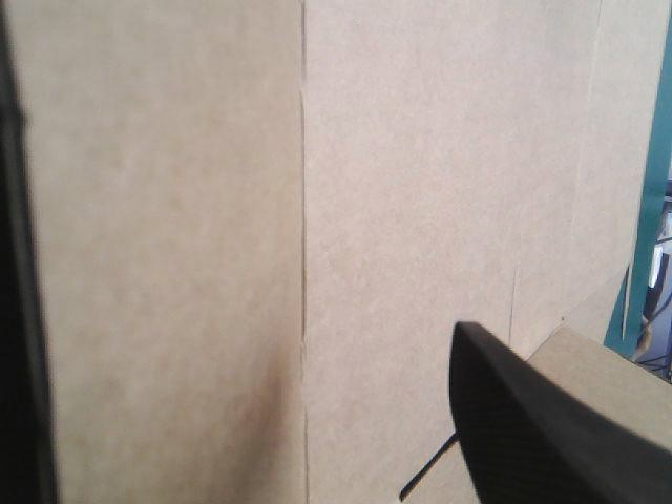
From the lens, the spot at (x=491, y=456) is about 9.5 centimetres away.
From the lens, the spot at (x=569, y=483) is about 6.6 centimetres away.
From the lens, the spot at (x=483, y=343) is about 10.4 centimetres away.
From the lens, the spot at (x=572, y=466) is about 6.6 centimetres away.
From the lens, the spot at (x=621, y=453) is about 6.9 centimetres away.
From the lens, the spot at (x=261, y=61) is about 12.5 centimetres away.
